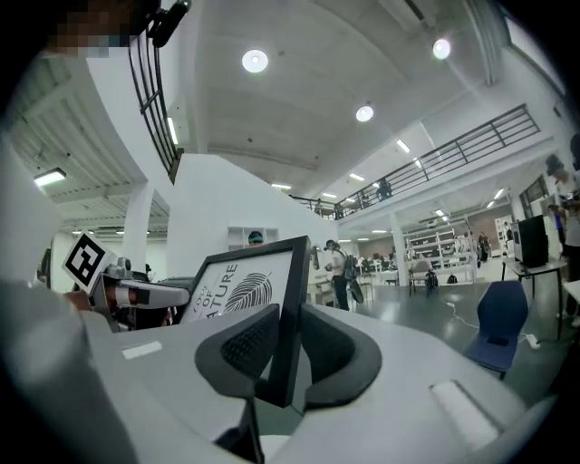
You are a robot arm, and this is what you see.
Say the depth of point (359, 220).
4.78 m
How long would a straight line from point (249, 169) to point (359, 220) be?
5.47 m
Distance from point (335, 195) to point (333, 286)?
7.42 m
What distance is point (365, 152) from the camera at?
4.32 m
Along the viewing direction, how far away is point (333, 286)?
2.38 m
